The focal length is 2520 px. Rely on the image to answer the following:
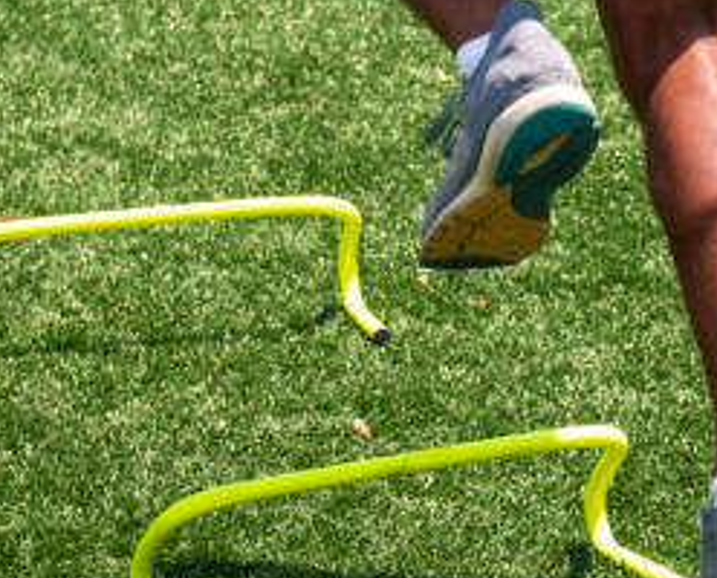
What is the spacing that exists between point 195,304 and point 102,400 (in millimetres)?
396

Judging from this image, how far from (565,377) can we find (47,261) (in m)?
1.10

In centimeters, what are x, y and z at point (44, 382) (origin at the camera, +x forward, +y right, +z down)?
(457, -57, 17)

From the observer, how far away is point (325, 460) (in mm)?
4335

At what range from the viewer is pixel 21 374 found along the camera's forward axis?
460 cm

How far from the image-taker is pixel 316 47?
232 inches

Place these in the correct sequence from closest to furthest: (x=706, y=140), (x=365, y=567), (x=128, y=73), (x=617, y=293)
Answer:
(x=706, y=140) → (x=365, y=567) → (x=617, y=293) → (x=128, y=73)

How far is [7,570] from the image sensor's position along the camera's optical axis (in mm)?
4020

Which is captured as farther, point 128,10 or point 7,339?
point 128,10

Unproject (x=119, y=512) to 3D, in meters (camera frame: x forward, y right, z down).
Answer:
(4.18, -0.40, 0.37)

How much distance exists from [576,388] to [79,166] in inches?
52.5

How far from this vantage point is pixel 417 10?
151 inches

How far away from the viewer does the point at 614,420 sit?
14.7 feet

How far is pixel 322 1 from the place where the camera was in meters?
6.15

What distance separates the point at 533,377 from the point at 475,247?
86 cm

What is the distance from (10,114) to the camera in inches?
220

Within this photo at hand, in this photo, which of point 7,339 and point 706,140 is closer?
point 706,140

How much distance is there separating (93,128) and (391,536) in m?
1.70

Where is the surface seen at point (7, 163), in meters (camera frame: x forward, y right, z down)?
(5.37, -0.75, -0.27)

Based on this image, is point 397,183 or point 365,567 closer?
point 365,567

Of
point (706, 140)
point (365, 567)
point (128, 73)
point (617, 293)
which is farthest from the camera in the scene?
point (128, 73)

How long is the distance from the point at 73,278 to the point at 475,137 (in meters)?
1.55

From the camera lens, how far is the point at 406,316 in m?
4.83
